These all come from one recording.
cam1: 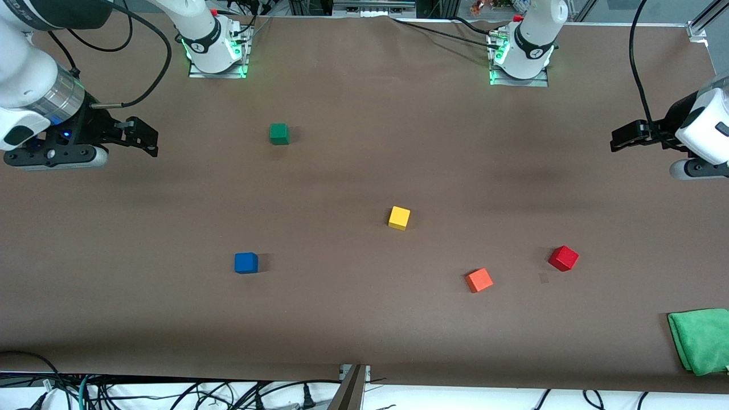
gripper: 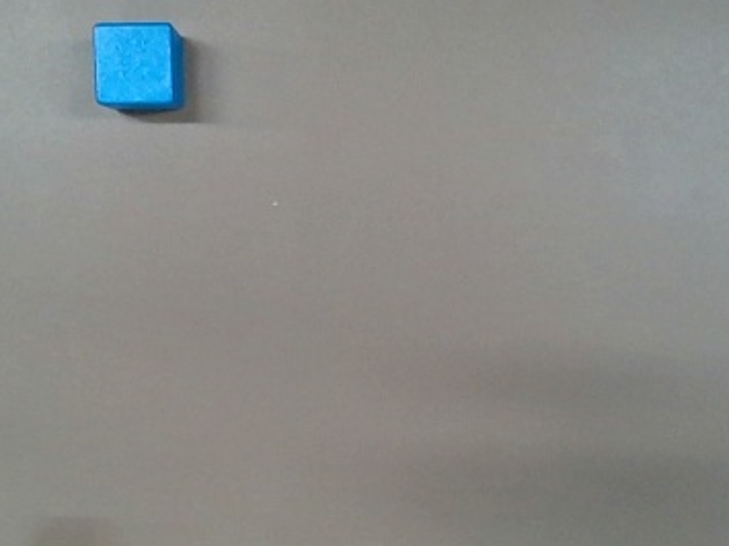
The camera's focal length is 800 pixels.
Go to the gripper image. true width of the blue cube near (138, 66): 5.5 centimetres.
